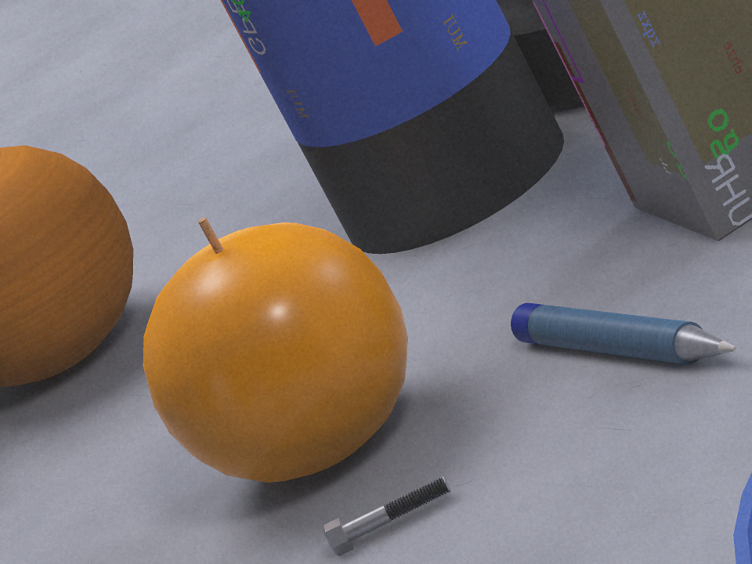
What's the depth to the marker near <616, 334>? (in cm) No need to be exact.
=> 82
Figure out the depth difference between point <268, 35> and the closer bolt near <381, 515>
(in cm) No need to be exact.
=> 14
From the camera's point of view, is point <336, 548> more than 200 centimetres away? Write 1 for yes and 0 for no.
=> 0
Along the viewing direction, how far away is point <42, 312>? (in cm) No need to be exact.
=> 98
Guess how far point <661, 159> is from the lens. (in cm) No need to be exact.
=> 87
